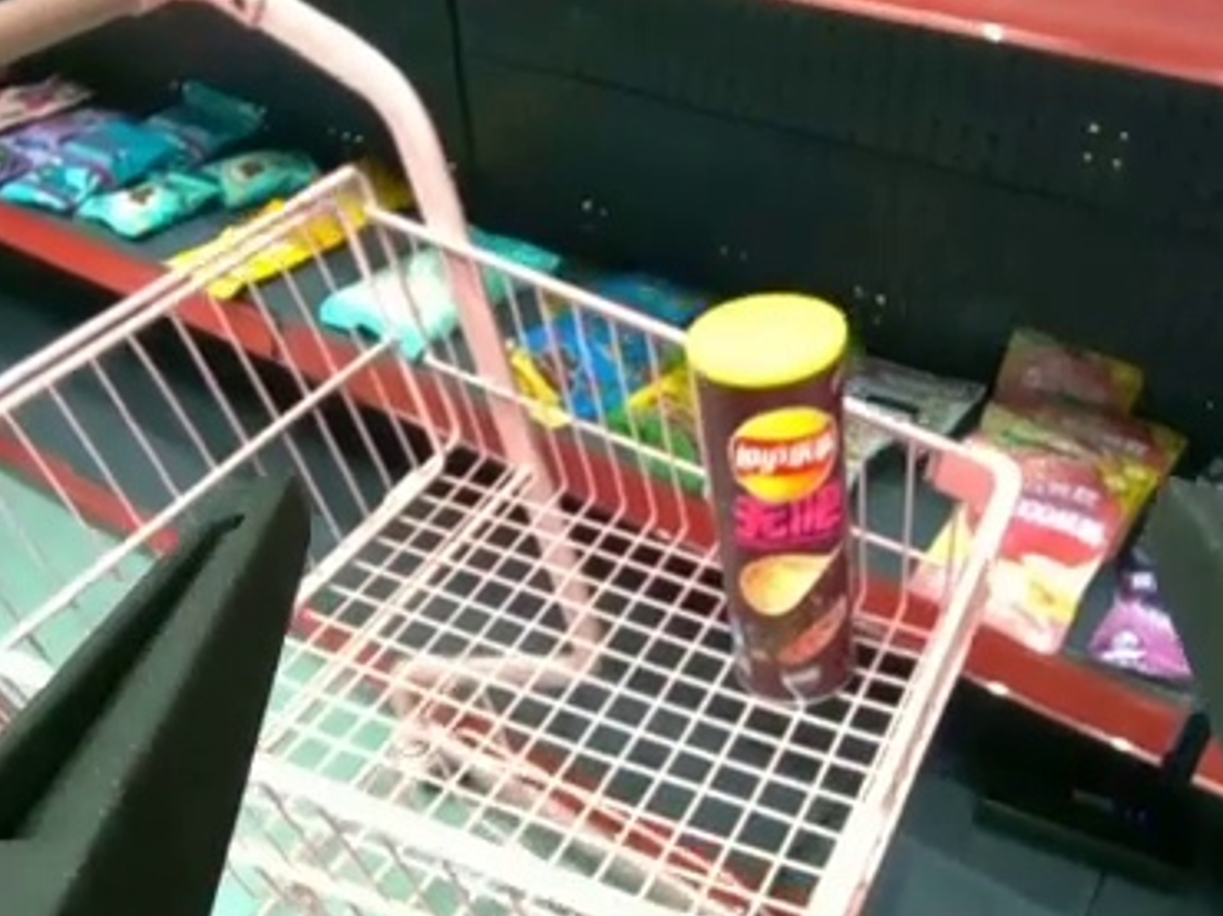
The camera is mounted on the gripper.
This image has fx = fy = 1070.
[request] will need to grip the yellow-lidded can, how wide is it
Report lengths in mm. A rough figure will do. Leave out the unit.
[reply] 62
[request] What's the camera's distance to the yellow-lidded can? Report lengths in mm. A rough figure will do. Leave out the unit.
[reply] 459
